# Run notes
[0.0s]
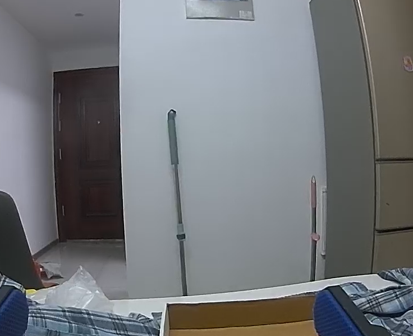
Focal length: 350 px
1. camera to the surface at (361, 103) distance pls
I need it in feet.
~4.0 ft.
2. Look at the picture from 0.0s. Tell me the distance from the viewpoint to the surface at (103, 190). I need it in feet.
~13.4 ft.
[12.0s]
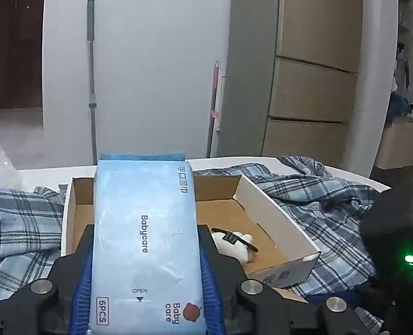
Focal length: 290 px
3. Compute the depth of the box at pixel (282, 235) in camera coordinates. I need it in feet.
~1.1 ft.
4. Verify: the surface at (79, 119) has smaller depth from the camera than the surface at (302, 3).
No.
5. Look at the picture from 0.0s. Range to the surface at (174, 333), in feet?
~1.4 ft.
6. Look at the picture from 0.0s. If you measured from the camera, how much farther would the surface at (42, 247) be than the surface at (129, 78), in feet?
~6.4 ft.
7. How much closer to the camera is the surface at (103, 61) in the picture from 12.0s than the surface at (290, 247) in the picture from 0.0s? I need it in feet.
1.1 ft.
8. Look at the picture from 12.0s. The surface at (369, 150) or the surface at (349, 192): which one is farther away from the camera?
The surface at (369, 150).
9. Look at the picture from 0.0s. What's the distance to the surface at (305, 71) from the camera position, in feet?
~5.2 ft.
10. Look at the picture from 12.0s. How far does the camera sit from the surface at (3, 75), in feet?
~10.1 ft.
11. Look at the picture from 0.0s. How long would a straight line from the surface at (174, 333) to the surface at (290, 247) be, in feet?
~4.1 ft.
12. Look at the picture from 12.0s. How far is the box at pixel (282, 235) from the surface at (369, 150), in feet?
~5.3 ft.
